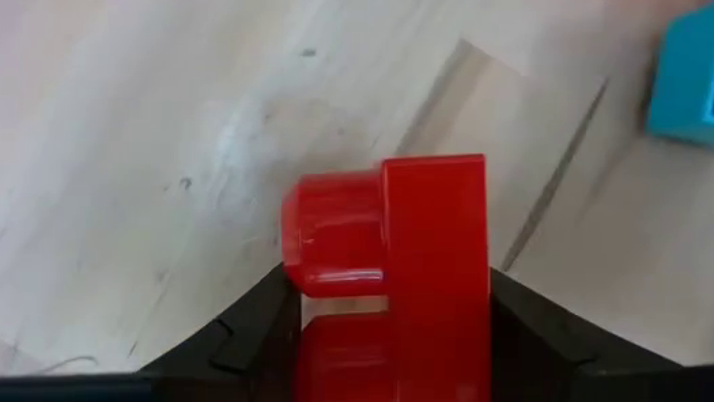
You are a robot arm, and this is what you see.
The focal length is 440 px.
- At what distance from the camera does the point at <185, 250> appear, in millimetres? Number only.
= 119
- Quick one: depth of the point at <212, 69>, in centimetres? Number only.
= 11.9
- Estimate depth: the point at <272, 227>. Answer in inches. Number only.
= 4.8
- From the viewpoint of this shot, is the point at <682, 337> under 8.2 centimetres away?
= No.
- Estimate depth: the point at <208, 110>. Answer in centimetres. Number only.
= 11.9
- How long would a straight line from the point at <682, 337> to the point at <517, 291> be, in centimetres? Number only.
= 8.8
